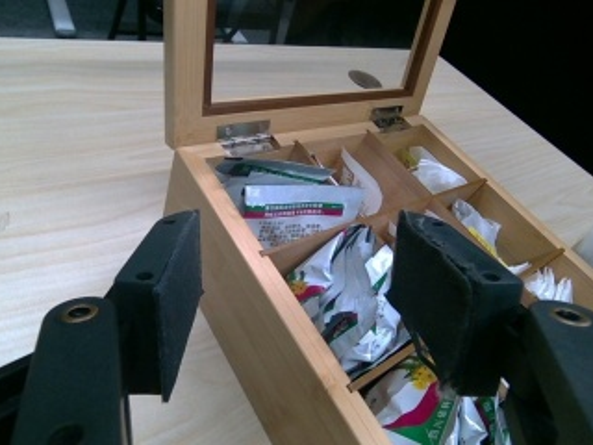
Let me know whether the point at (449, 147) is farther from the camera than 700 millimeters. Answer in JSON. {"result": false}
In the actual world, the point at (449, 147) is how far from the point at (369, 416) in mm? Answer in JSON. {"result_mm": 240}
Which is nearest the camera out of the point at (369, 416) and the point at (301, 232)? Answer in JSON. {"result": "point at (369, 416)"}
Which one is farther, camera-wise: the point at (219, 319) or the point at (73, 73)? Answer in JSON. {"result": "point at (73, 73)"}
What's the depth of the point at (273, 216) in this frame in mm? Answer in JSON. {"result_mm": 210}
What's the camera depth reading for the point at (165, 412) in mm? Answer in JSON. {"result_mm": 198}
